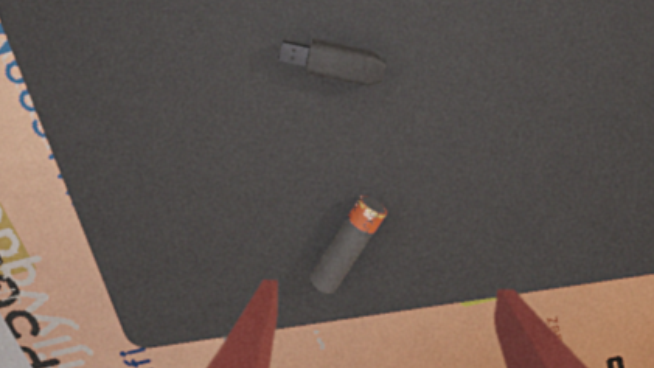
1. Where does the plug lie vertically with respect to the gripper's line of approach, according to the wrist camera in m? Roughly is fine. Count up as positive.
0.01
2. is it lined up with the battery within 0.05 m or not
No.
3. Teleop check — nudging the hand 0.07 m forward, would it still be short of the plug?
Yes.
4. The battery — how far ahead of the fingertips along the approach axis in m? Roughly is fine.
0.15
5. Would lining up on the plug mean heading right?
No.
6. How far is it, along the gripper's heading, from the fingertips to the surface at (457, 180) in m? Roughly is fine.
0.16
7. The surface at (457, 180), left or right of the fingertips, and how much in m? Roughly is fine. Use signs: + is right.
0.05
